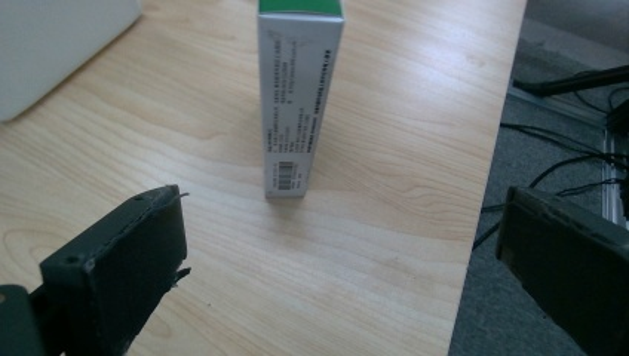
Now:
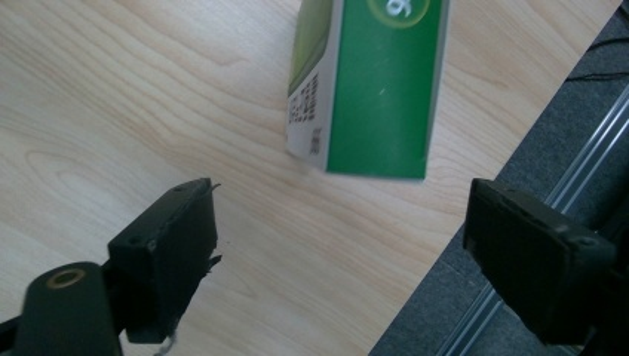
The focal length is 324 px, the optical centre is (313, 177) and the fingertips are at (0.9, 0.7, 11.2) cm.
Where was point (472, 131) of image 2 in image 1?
[440, 161]
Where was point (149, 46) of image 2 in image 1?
[142, 134]
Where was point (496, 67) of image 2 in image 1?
[438, 113]
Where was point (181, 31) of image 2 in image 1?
[171, 121]
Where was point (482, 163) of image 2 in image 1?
[464, 187]
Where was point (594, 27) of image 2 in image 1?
[502, 81]
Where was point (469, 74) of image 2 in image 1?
[418, 121]
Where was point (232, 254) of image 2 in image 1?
[213, 319]
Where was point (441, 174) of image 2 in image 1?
[426, 201]
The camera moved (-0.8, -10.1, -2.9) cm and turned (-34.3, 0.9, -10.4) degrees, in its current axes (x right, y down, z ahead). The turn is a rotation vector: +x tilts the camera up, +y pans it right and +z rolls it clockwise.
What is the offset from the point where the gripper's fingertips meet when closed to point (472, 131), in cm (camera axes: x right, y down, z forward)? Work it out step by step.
In image 1: (440, 161)
Lens distortion: small
Corrected for the turn = (440, 161) rotated by (34.3, -0.9, 10.4) degrees = (483, -34)
Disparity in y = -34 - 131 = -165 px
Pixels from centre = -34 - 177 = -211 px
Depth = (focal length * move down - pixels from centre * move ahead) / disparity = (324 * (-10.1) - (-211) * (-2.9)) / (-165) = (-3272.4 - 611.9) / (-165) = -3884.3 / (-165) = 23.5 cm
Right of the camera = (x - centre x) * depth / focal length = (472 - 313) * 23.5 / 324 = 11.5 cm
Down from the camera = (y - centre y) * depth / focal length = (131 - 177) * 23.5 / 324 = -3.3 cm
From the fingertips = (right, down, depth) - fingertips = (11.5, -3.3, 23.5) - (0.9, 0.7, 11.2) = (10.6, -4.0, 12.3) cm
Between the fingers? no
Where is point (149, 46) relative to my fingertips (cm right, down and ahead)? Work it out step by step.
In image 1: (142, 134)
Lens distortion: small
Corrected for the turn = (142, 134) rotated by (34.3, -0.9, 10.4) degrees = (106, -165)
Disparity in y = -165 - 46 = -211 px
Pixels from centre = -165 - 177 = -342 px
Depth = (focal length * move down - pixels from centre * move ahead) / disparity = (324 * (-10.1) - (-342) * (-2.9)) / (-211) = (-3272.4 - 991.8) / (-211) = -4264.2 / (-211) = 20.2 cm
Right of the camera: about -10.4 cm
Down from the camera: about -8.3 cm
From the fingertips = (right, down, depth) - fingertips = (-10.4, -8.3, 20.2) - (0.9, 0.7, 11.2) = (-11.3, -9.0, 9.0) cm
Between the fingers? no
